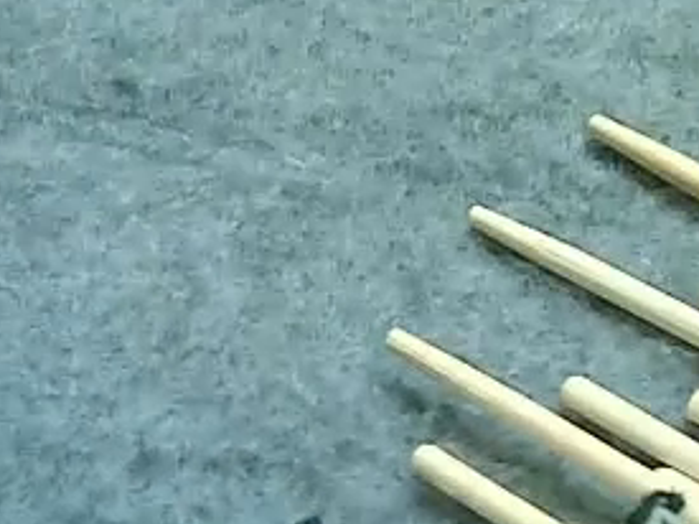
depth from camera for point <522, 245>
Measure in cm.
Point <522, 245> sits about 20.4 centimetres away.
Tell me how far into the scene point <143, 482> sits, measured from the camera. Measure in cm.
Approximately 19.4 centimetres.
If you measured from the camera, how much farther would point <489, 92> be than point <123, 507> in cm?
I'd say 3.3 centimetres.
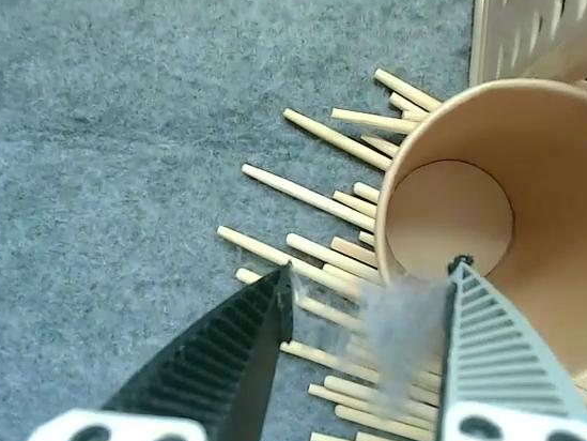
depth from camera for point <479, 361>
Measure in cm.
Point <479, 361> sits about 9.2 centimetres away.
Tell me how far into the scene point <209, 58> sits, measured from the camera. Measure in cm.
Approximately 21.5 centimetres.
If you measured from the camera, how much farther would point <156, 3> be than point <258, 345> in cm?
I'd say 10.9 centimetres.
